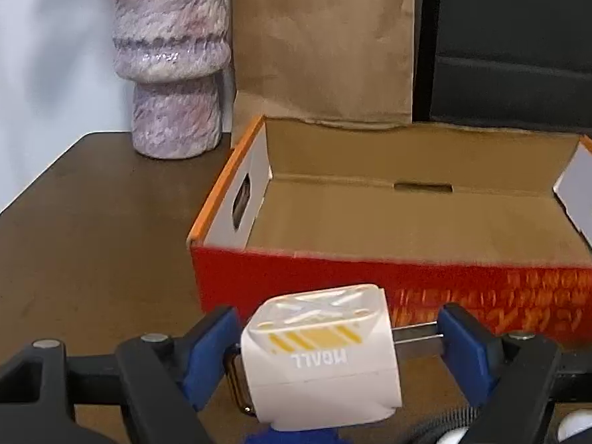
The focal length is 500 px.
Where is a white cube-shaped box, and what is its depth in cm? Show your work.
Pixel: (320, 353)
Edge pixels: (243, 371), (395, 349)
Size in the image = √((395 − 243)² + (371 − 349)²) = 154 px
True size ≈ 4.0 cm
Distance = focal length × true size / size in the image = 500 × 4.0 / 154 = 13.0 cm
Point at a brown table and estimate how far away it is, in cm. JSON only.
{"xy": [77, 247], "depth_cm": 38.2}
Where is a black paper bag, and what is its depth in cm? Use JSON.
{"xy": [542, 14], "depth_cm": 46.7}
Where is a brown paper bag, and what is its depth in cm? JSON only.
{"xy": [323, 14], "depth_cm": 51.7}
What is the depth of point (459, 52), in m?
0.487
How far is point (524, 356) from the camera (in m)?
0.094
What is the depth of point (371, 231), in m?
0.427
